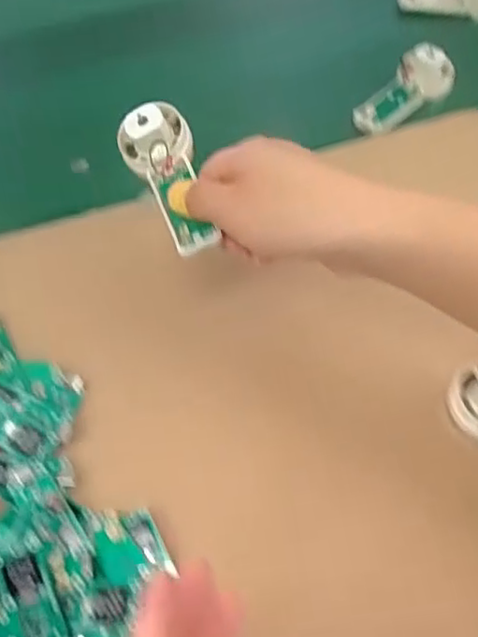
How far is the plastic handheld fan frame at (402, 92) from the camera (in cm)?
47.7
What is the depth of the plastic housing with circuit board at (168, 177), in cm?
34.2
